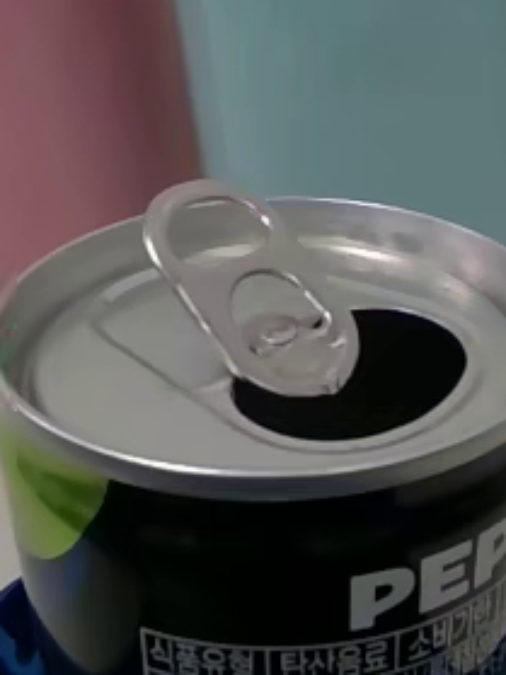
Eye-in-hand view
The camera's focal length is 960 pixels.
Q1. I'm trying to tell which is farther from the camera, pixel 39,107 or pixel 429,25. Answer in a sentence.
A1. Pixel 39,107 is the farther one.

Q2. Where along the depth axis is pixel 223,52, counting from the camera? Tell me briefly.
A2. Depth: 0.262 m.

Q3. what depth is the light blue bin @ 434,10 at
Tell me briefly.
A3. Somewhere near 0.229 m.

Q4. how far away is pixel 289,39 from the camera in this shot
Tell me briefly.
A4. Somewhere near 0.244 m.

Q5. Between pixel 475,117 and pixel 124,168, how much farther out is the latter? Answer in a sentence.
A5. The gap is 0.134 m.

